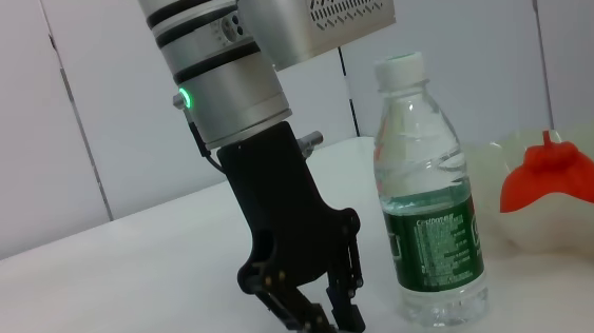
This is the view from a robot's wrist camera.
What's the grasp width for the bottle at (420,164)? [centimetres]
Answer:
approx. 5.9 cm
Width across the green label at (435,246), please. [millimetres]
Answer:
approx. 56 mm
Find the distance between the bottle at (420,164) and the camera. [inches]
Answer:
approx. 15.8 in
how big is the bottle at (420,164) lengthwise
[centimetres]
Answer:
approx. 18.1 cm
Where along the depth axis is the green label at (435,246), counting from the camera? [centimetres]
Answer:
approx. 40.9 cm
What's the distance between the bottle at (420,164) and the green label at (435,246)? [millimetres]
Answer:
approx. 54 mm
